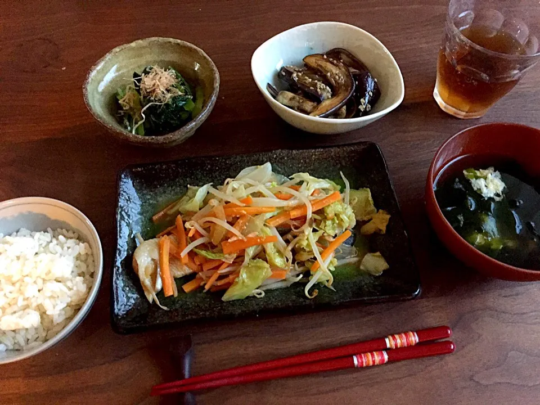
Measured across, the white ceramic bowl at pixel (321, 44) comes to thirteen centimetres.
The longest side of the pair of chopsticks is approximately twenty-one centimetres.
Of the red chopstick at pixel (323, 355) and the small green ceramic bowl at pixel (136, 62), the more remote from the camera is the small green ceramic bowl.
